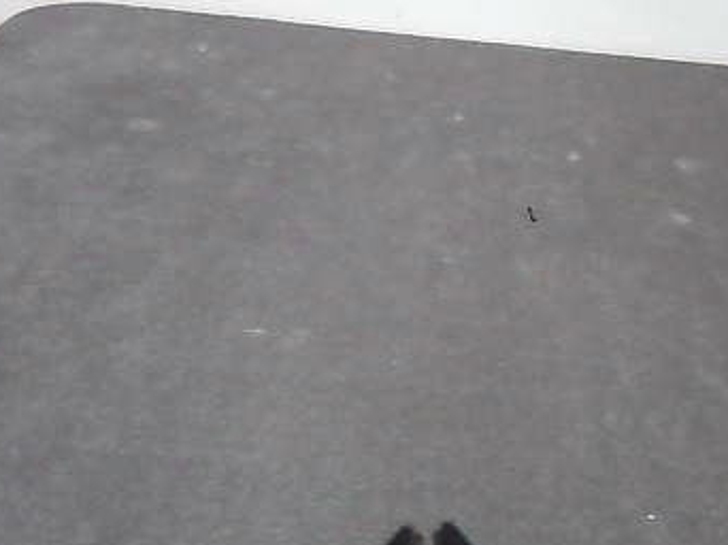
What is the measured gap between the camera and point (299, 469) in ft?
1.000

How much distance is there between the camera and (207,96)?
0.578 metres

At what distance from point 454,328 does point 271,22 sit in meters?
0.400

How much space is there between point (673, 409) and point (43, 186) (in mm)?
299

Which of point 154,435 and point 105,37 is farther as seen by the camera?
point 105,37

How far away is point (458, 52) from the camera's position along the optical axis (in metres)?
0.685

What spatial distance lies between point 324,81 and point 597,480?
1.224ft

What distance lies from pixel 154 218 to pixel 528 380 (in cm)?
19.1

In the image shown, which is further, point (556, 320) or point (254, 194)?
point (254, 194)

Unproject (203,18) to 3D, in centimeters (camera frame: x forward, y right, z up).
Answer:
(70.8, -11.3, 18.0)

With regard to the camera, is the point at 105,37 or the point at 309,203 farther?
the point at 105,37

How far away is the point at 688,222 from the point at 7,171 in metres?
0.330

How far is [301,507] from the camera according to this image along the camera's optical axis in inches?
11.44

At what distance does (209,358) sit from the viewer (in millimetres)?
354

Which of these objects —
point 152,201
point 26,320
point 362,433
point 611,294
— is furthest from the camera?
point 152,201

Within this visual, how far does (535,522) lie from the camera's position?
0.949ft

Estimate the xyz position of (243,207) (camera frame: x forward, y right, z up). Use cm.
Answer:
(45.8, -5.6, 3.0)

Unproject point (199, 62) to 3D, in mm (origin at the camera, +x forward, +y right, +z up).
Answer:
(626, -103, 132)

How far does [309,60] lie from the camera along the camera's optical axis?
645mm

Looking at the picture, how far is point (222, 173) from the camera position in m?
0.489

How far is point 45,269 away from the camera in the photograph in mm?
400

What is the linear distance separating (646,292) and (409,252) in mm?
105

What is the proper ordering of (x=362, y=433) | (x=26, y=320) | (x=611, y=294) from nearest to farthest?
1. (x=362, y=433)
2. (x=26, y=320)
3. (x=611, y=294)
